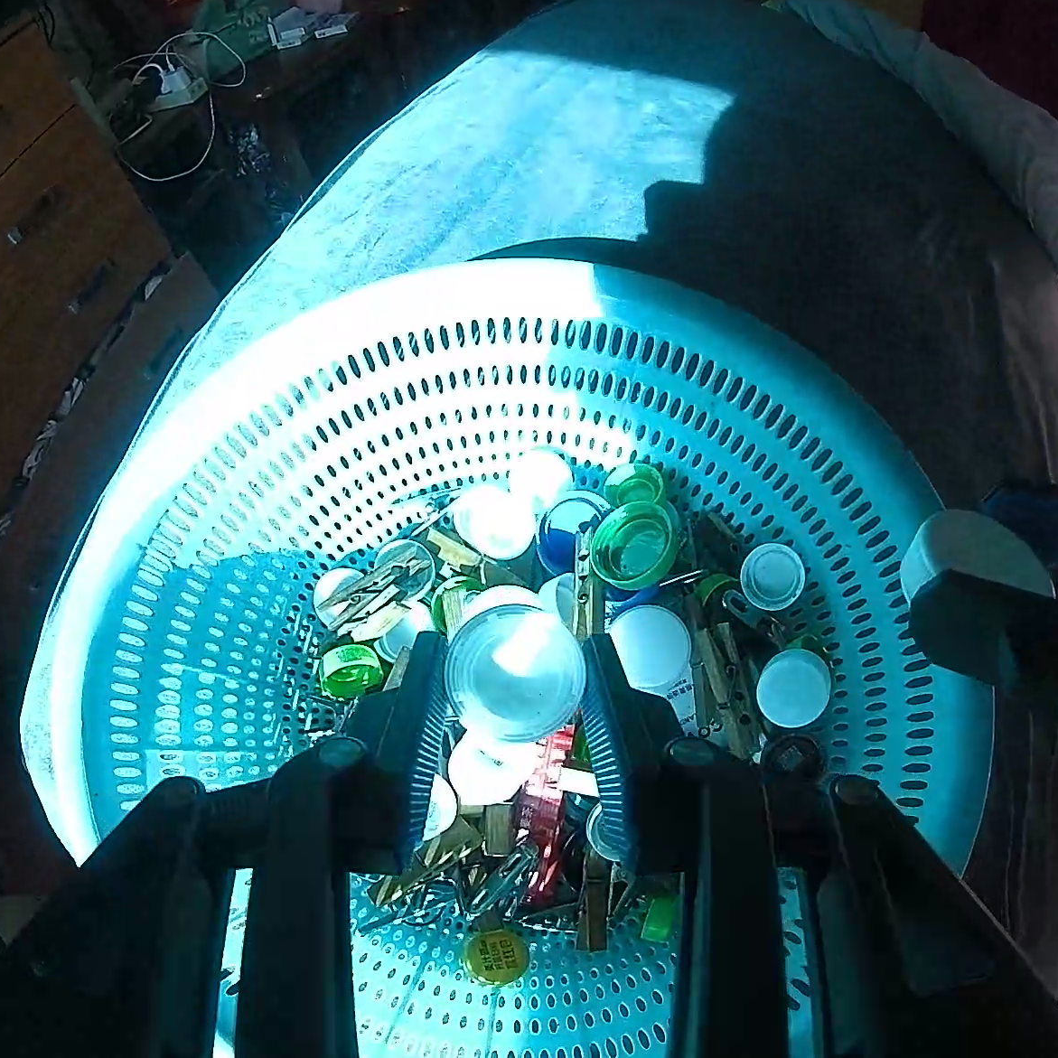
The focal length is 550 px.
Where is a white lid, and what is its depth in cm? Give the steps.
Pixel: (512, 664)
Opposite edges: (515, 604), (515, 742)
Apparent span = 742 − 604 = 138 px
True span ≈ 3.1 cm
Depth = focal length × true span ÷ apparent span = 550 × 3.1 ÷ 138 = 12.4 cm
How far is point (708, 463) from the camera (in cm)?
24.9
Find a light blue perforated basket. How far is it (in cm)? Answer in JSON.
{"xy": [628, 350], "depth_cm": 22.6}
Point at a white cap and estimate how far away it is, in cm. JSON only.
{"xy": [793, 688], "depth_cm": 21.0}
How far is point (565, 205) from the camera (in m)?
0.365
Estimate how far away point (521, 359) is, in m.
0.231
